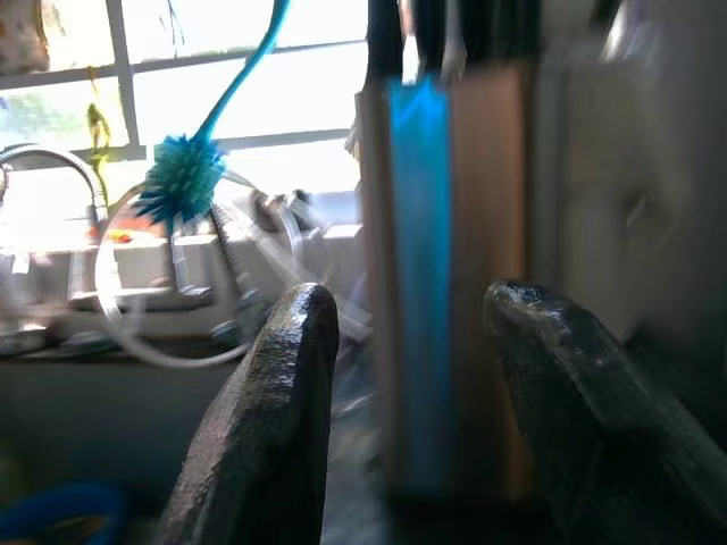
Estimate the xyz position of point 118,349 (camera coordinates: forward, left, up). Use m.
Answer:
(0.557, 0.301, -0.102)

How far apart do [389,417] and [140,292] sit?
0.416m

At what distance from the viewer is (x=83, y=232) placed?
621 mm

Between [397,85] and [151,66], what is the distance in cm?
48.8

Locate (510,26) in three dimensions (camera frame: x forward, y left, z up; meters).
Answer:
(0.237, -0.079, 0.128)

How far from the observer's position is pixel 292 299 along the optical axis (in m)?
0.085

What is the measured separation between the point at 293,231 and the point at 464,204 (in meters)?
0.346

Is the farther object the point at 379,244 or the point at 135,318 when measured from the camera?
the point at 135,318

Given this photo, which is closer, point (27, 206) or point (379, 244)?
point (379, 244)

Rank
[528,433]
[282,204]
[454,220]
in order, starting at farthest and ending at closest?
[282,204] → [454,220] → [528,433]

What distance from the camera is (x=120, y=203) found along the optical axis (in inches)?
21.54

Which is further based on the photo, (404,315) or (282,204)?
(282,204)

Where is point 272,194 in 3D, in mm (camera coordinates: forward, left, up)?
(535, 106, 86)

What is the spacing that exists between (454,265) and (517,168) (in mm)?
55

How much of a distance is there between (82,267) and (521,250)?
1.917ft

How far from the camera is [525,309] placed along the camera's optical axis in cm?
7.6

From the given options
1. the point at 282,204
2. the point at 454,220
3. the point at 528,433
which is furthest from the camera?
the point at 282,204

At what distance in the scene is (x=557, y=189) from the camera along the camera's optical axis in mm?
214

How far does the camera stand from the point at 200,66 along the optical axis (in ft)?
1.863

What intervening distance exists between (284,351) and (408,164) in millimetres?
177

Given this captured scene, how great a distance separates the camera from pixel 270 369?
0.064 metres

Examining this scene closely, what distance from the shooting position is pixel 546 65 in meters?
0.206

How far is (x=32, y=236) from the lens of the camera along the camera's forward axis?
61.1 centimetres
